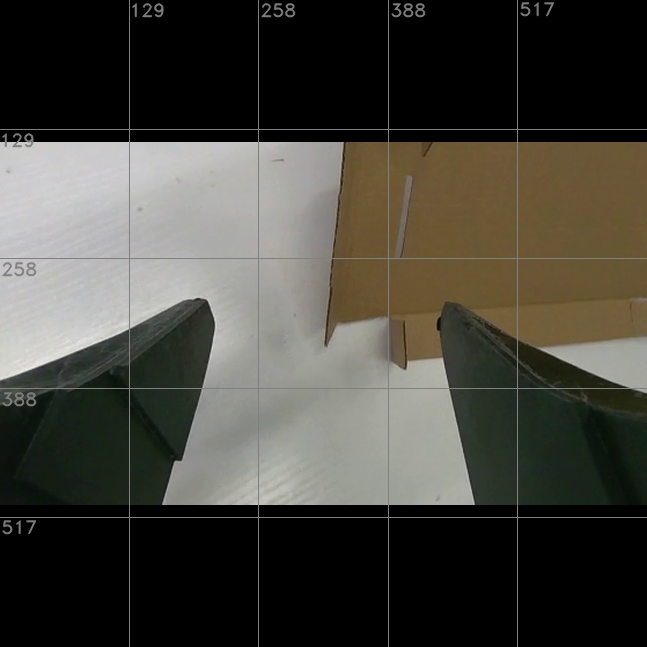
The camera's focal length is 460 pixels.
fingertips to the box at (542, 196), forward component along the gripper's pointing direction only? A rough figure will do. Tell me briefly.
119 mm.

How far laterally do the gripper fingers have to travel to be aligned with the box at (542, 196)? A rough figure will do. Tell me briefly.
Close to 125 mm to the right.

